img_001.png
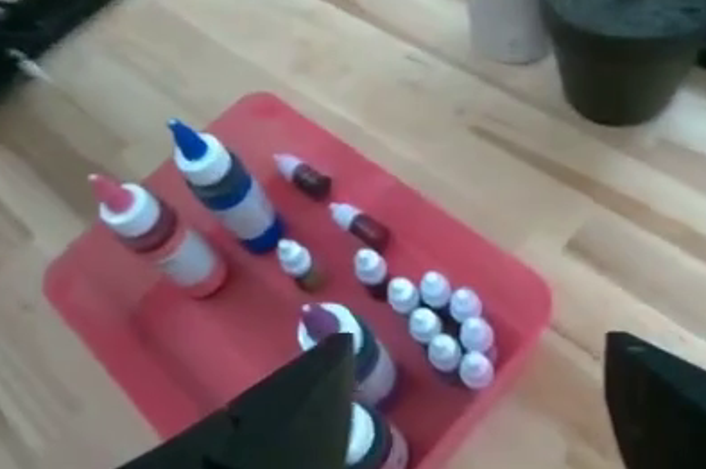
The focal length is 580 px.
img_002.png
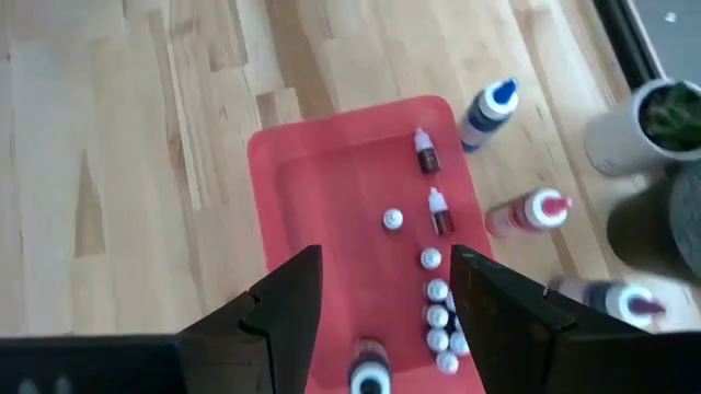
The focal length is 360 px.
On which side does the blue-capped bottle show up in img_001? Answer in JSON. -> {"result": "left"}
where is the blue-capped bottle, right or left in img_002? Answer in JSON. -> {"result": "right"}
